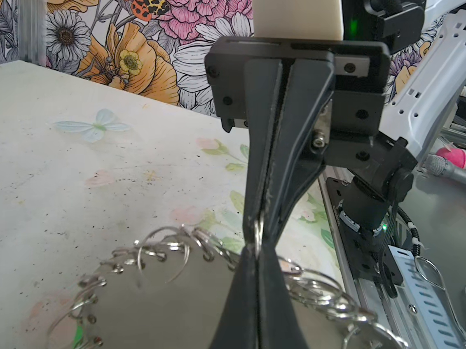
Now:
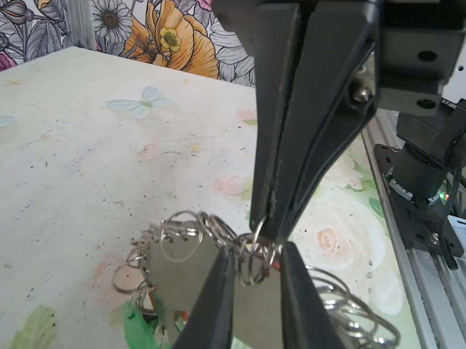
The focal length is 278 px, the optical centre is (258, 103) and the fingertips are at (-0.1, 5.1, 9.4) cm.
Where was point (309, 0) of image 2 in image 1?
[289, 58]
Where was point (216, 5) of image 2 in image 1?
[210, 58]
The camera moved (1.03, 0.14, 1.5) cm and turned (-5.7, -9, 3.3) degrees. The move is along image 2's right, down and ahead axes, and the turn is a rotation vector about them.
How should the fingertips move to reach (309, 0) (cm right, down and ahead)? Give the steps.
In image 1: (289, 58)
Lens distortion: small, but non-square pixels can throw off triangulation
Depth by eye ≈ 10.0 cm
Right of the camera ≈ 1.8 cm
Down from the camera ≈ -3.4 cm
Offset = (right, down, depth) − fingertips = (1.8, -3.4, 10.0) − (-0.1, 5.1, 9.4) = (1.9, -8.5, 0.6) cm
Would closing now pinch that exact spot? no
